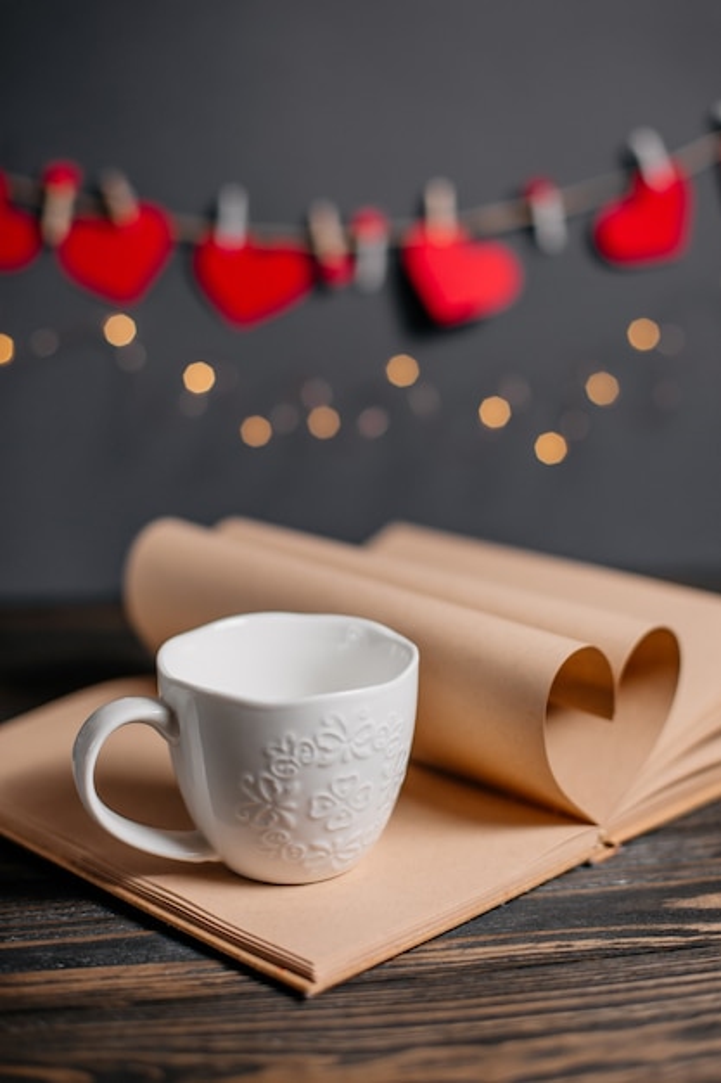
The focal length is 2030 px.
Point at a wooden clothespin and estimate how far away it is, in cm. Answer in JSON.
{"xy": [329, 244], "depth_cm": 108.0}
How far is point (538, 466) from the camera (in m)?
1.133
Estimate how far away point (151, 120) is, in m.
1.050
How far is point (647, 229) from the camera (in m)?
1.107
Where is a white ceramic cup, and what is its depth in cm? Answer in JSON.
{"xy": [270, 741], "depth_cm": 64.0}
